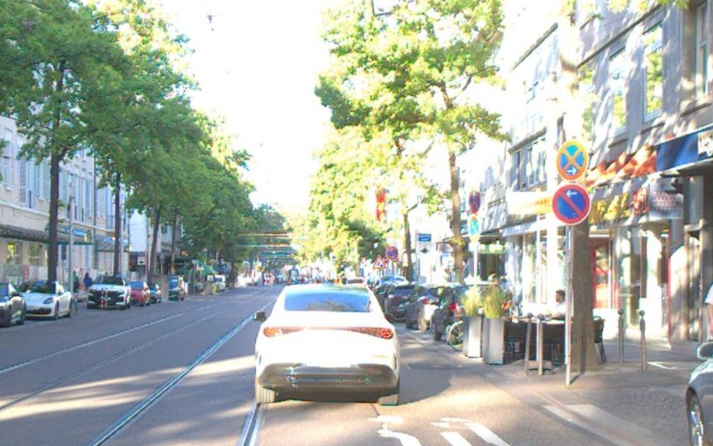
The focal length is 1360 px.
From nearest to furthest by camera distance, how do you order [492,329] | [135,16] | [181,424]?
1. [181,424]
2. [492,329]
3. [135,16]

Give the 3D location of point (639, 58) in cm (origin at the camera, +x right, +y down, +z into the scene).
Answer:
(715, -396, 3509)

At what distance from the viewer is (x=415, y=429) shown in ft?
46.1

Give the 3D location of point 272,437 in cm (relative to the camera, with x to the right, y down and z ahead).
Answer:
(-82, 199, 1316)

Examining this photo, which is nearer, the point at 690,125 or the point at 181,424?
the point at 181,424

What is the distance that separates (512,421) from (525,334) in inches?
437

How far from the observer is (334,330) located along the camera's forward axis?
631 inches

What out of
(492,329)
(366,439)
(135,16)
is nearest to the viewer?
(366,439)

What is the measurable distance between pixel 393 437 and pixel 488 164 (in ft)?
162

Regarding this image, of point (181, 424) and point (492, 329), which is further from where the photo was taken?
point (492, 329)

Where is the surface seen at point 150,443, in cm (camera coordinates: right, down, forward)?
(-196, 199, 1284)

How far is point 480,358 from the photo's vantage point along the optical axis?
84.5 feet

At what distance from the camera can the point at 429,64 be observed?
39800 mm

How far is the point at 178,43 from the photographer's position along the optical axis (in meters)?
60.3

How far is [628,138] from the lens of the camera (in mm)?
36159

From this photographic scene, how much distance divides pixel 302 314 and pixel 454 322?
15762 millimetres

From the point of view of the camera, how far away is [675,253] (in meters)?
31.7

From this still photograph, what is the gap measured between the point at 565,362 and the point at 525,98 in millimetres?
28983

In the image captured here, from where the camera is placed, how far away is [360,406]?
53.5 ft

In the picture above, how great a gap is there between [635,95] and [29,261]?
4420 cm

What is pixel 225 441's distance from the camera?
42.4 ft

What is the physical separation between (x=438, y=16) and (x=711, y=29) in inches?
520
